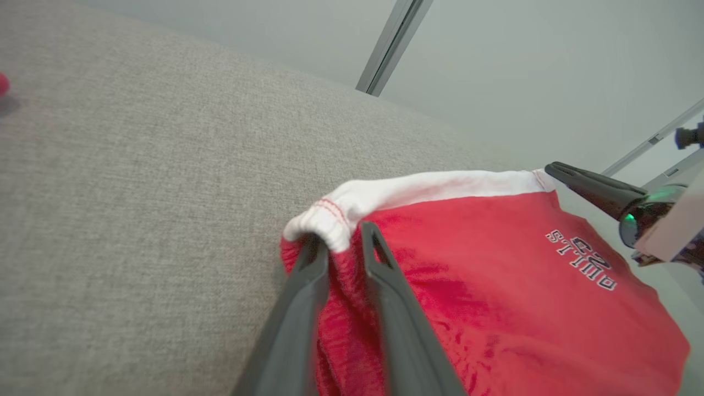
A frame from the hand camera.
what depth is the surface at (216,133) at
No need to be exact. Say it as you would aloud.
Fifteen centimetres.
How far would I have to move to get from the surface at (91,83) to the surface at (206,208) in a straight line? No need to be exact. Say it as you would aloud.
Ten centimetres.
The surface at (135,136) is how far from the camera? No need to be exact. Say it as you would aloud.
Thirteen centimetres.
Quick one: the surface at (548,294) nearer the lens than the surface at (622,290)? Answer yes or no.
Yes.
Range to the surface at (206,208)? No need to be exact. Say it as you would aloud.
Twelve centimetres.
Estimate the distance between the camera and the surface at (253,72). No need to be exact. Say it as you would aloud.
Twenty-two centimetres.
